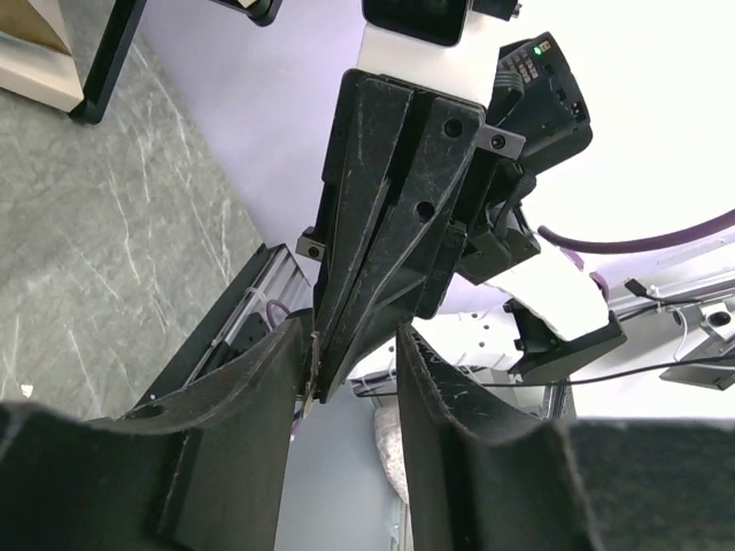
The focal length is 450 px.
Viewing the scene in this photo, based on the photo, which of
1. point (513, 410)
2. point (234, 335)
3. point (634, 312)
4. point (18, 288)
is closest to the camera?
point (513, 410)

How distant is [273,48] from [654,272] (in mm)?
705

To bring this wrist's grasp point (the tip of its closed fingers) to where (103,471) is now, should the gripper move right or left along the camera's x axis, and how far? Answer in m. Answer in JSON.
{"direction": "left", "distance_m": 0.020}

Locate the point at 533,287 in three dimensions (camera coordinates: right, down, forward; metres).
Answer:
(0.145, 0.008, 0.389)

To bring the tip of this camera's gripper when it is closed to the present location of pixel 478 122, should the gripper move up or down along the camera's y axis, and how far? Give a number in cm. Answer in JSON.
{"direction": "up", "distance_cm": 7.6}

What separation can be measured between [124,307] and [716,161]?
0.79 m

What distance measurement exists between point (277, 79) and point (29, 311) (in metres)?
0.45

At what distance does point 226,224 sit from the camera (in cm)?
63.0

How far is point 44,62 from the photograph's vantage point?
37.7 centimetres

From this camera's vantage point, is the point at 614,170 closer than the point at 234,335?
No

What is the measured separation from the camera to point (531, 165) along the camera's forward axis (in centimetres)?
27.5

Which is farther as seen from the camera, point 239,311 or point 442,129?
point 239,311

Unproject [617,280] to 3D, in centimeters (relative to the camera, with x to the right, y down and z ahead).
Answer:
(43.6, 0.4, 77.4)

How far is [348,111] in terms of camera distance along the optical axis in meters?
0.18

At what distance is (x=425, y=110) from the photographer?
17.6 cm

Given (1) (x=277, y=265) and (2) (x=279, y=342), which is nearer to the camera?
(2) (x=279, y=342)

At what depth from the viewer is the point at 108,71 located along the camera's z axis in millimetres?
426

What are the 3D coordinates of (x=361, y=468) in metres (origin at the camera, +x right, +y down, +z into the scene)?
(-0.008, 0.331, 0.779)

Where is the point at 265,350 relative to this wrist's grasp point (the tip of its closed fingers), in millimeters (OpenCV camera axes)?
(-19, 1, -36)

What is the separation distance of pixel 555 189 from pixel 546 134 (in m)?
0.48

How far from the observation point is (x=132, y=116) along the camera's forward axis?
51.6 cm

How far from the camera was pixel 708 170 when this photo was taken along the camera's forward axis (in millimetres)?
650

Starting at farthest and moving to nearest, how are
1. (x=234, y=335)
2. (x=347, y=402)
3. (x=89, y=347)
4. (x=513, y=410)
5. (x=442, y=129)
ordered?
(x=347, y=402) → (x=234, y=335) → (x=89, y=347) → (x=442, y=129) → (x=513, y=410)

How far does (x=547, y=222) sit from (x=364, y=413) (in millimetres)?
483

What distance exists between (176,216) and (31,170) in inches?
6.66

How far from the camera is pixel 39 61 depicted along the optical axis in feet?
1.23

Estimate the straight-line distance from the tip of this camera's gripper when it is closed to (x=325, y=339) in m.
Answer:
0.01
